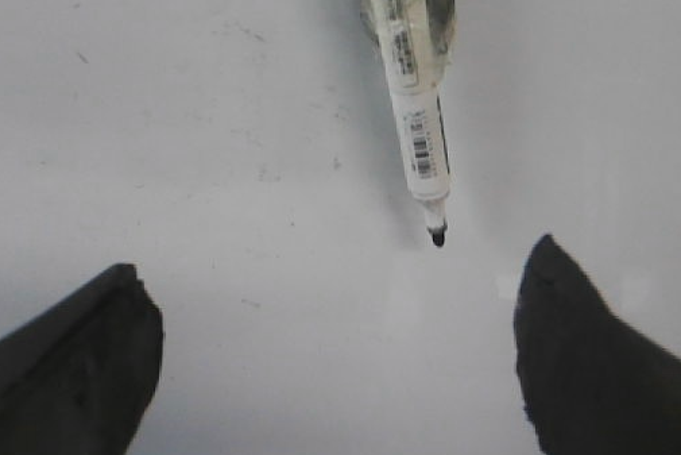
To center on the marker, the arm must translate right.
As shown by the wrist cam, the gripper reaches the marker in aim by moving up.
